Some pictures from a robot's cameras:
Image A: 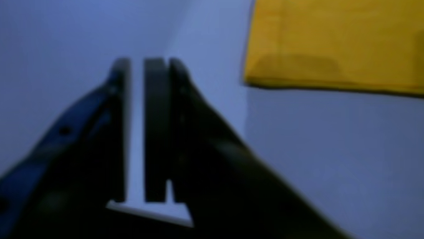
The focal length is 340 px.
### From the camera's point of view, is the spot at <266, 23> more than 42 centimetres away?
nope

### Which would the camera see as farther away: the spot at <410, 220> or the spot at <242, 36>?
the spot at <242, 36>

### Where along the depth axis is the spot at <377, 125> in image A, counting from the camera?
20.1 centimetres

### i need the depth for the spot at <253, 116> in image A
20.3 centimetres

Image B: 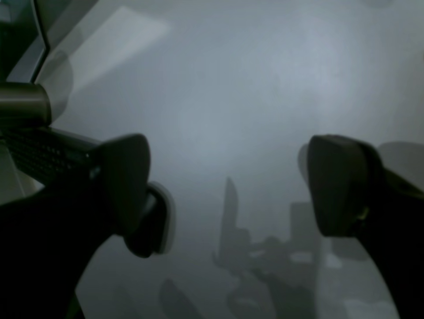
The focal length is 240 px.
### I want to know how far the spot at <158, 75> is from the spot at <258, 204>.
19.3 centimetres

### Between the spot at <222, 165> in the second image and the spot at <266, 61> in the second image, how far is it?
11.0 centimetres

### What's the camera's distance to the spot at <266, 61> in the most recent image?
20.0 centimetres

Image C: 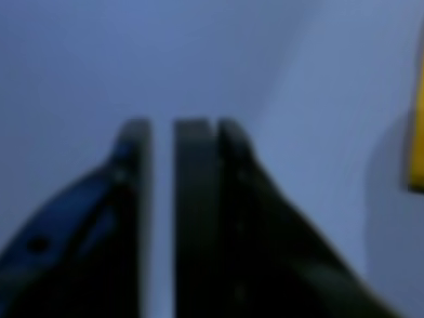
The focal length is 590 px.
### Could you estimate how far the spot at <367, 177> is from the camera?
20.5 centimetres

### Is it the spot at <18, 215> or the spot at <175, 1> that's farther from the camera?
the spot at <175, 1>

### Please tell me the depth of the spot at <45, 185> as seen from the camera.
21.8 centimetres

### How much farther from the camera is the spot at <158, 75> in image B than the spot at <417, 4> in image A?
4.6 centimetres

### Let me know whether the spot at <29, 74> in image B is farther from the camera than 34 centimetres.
yep

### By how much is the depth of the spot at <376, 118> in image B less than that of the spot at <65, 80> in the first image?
5.9 centimetres

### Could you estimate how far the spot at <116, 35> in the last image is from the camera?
26.6 centimetres

